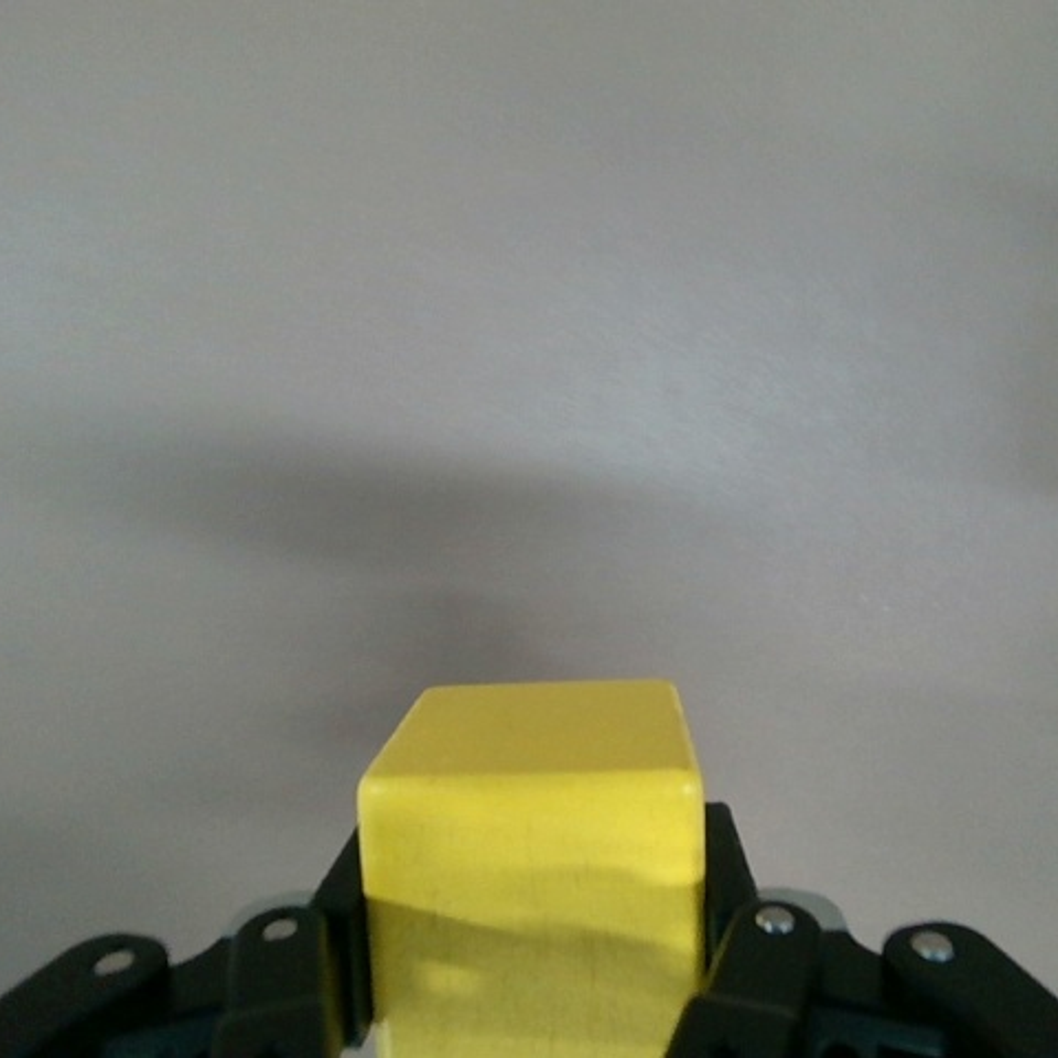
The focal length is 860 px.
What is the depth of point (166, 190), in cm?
27.6
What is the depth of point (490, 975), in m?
0.128
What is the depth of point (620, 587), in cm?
29.6
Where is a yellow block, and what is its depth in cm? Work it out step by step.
Location: (534, 810)
Edges: (364, 869), (702, 869)
Size in the image = 702 - 364 = 338 px
True size: about 5.0 cm
Depth = focal length * true size / size in the image = 860 * 5.0 / 338 = 12.7 cm
